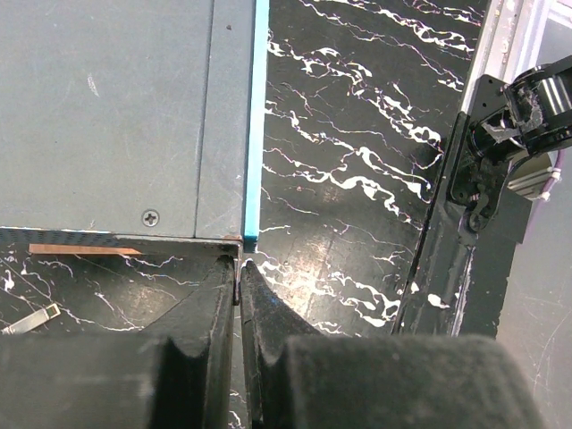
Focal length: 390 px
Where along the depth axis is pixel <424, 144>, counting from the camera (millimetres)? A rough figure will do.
approx. 535 mm
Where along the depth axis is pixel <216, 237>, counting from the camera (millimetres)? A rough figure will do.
approx. 120 mm
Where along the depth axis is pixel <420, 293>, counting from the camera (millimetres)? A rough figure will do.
approx. 487 mm
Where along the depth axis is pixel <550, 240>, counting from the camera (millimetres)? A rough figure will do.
approx. 549 mm
